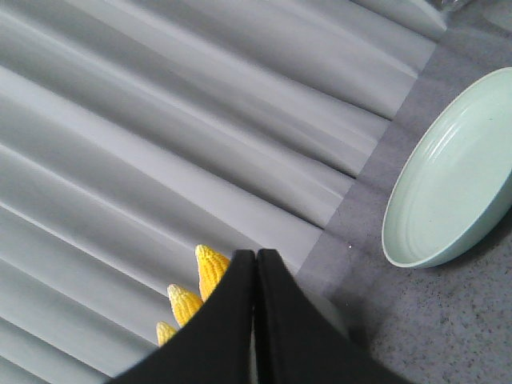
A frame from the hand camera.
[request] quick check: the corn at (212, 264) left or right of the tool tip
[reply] left
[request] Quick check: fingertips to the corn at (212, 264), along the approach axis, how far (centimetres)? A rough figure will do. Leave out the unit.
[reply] 30
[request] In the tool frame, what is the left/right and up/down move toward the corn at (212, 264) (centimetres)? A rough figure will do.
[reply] left by 5 / down by 19
